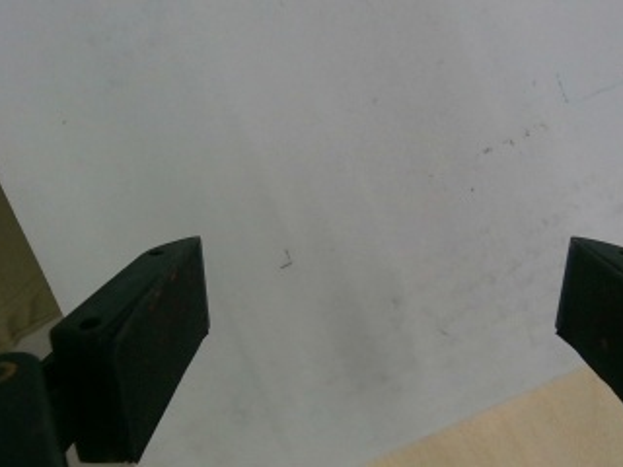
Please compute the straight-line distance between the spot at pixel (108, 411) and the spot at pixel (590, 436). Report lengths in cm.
25.7 cm
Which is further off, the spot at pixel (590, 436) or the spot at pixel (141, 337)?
the spot at pixel (590, 436)
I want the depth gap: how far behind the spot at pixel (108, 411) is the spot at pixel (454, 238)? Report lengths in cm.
13.4 cm
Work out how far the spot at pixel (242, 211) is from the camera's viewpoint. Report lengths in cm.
19.6 cm
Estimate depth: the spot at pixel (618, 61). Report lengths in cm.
19.4 cm
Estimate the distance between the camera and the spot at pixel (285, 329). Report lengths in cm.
20.1 cm
